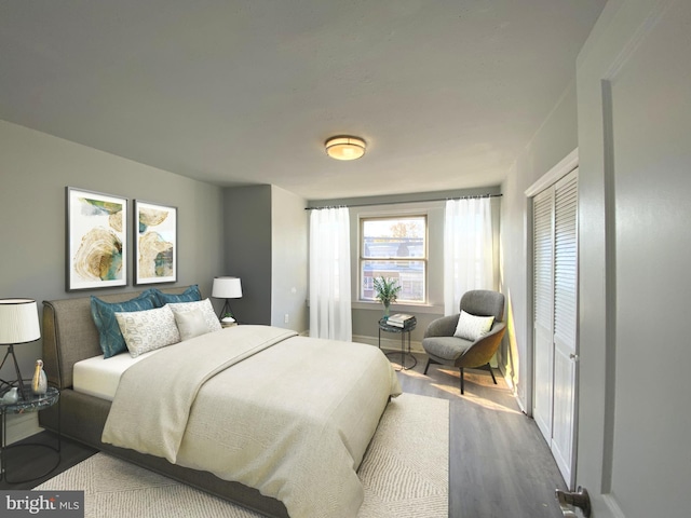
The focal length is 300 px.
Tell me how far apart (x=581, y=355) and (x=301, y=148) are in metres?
2.48

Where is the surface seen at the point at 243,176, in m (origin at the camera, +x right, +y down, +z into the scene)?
(-1.25, -1.01, 3.68)

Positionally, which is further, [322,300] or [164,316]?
[322,300]

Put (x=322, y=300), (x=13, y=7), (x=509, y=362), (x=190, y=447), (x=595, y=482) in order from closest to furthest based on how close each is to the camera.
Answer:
(x=595, y=482) < (x=13, y=7) < (x=190, y=447) < (x=509, y=362) < (x=322, y=300)

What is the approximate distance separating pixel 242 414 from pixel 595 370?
1.67 m

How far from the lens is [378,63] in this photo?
1549 mm

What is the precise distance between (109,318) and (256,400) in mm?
1763

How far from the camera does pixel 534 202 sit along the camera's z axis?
2.63m

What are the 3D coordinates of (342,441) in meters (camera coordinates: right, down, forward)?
(-0.01, 1.00, 1.65)

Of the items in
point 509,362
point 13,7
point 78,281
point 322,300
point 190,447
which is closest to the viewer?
point 13,7

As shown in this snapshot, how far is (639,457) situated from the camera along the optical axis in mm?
531

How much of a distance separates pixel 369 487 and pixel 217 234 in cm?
356

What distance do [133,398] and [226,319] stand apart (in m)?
1.71

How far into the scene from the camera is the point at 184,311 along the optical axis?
2.96m

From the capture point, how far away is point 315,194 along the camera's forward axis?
4.67m

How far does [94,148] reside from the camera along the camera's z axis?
9.11 feet

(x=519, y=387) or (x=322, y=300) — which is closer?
(x=519, y=387)

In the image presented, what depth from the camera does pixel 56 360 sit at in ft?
7.82

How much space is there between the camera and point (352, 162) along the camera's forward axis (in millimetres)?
3105

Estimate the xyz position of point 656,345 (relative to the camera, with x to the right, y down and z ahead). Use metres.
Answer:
(0.52, 0.14, 0.50)

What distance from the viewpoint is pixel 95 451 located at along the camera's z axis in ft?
7.41

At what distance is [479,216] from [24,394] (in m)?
4.70

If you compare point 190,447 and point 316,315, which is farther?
point 316,315
